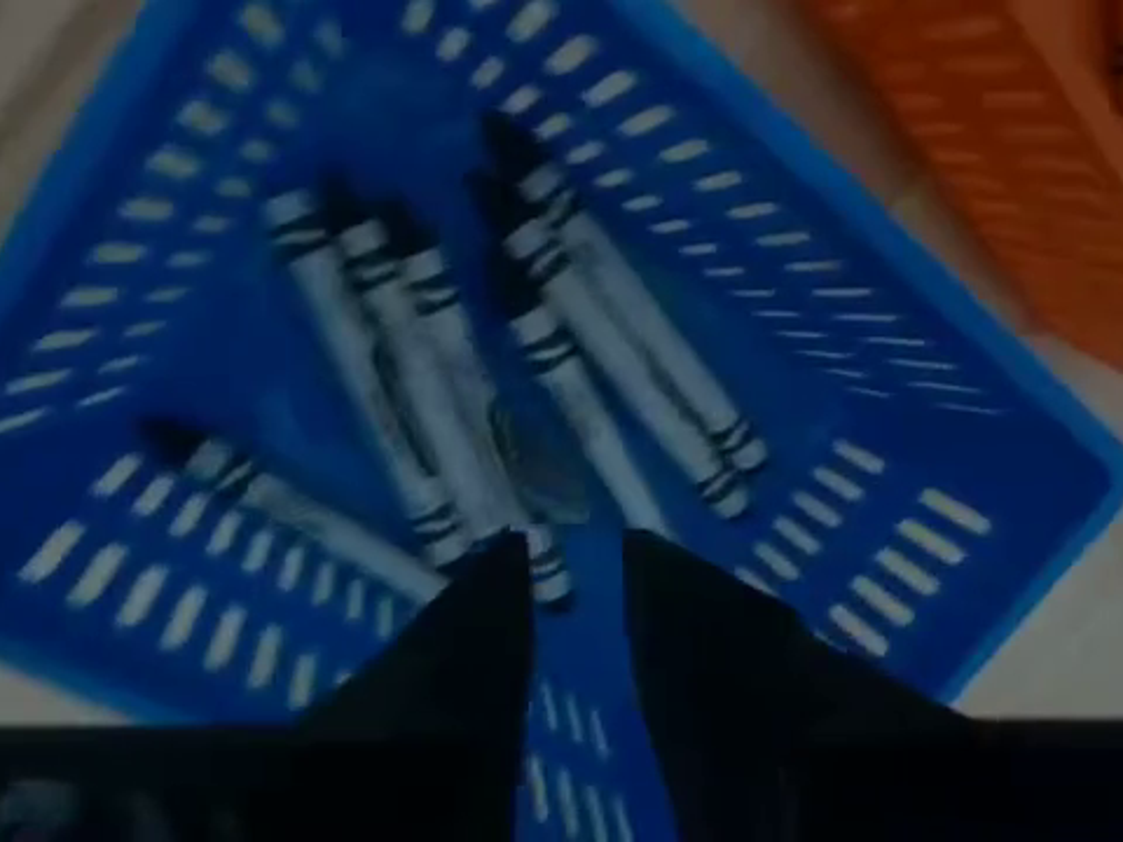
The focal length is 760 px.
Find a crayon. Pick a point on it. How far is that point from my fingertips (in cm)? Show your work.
Where the fingertips would meet: pixel (585, 560), depth ≈ 11.0 cm
Crayon: pixel (305, 246), depth ≈ 13.9 cm
Ahead = object depth - fingertip depth = 13.9 - 11.0 = 2.9 cm
Right of the fingertips ≈ -4.9 cm
Down from the fingertips ≈ -5.2 cm
Distance = √(ahead² + right² + down²) = √(2.9² + (-4.9)² + (-5.2)²) = 7.7 cm
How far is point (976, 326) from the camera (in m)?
0.110
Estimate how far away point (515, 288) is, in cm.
14.6
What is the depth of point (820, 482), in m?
0.168
